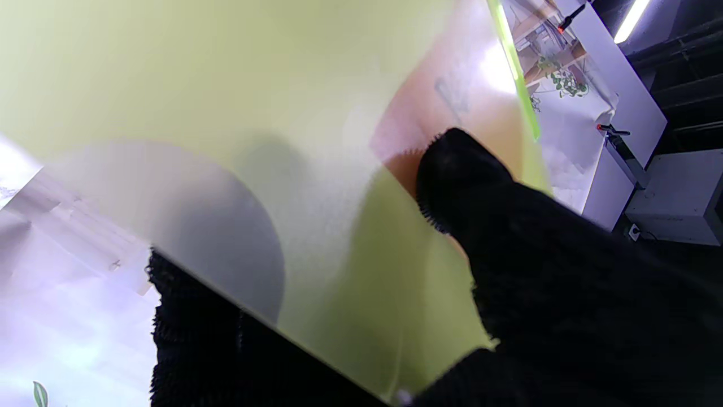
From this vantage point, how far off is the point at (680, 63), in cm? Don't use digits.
Two hundred sixty-seven centimetres.
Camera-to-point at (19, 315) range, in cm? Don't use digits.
Thirty-nine centimetres.
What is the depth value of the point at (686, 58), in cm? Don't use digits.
Two hundred sixty-five centimetres.
